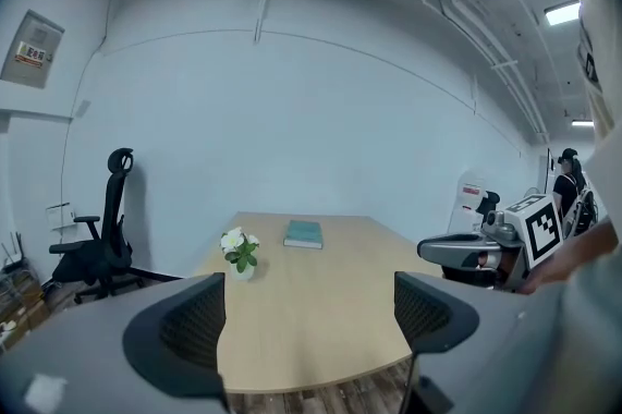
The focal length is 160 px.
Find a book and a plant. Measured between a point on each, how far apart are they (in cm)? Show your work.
Book: pixel (303, 233), depth ≈ 74.1 cm
Plant: pixel (238, 245), depth ≈ 38.9 cm
Gap across the image ≈ 15.5 cm
Depth gap = 74.1 - 38.9 = 35.2 cm
Distance = √(gap across the image² + depth gap²) = √(15.5² + 35.2²) = 38.5 cm
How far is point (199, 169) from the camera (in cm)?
99.4
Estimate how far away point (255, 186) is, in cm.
109.8
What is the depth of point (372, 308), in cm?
36.0
